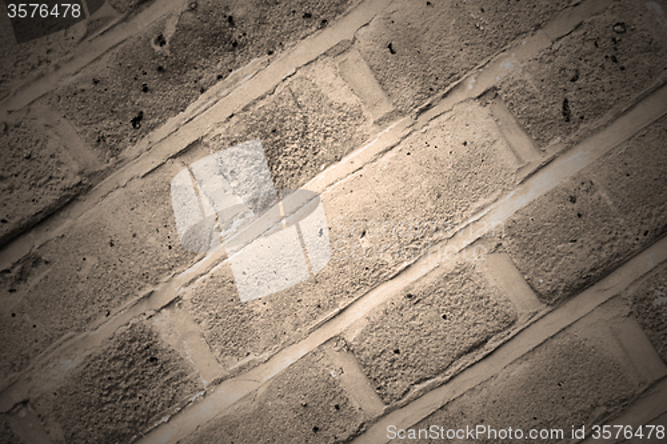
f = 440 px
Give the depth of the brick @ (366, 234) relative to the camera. about 0.270 m
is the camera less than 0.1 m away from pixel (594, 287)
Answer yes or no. no
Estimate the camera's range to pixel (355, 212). about 0.270 m
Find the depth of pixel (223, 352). about 0.276 m
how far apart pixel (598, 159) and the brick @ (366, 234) about 0.145 m
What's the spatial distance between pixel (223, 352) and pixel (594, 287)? about 0.229 m
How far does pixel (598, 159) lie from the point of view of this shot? about 0.264 m
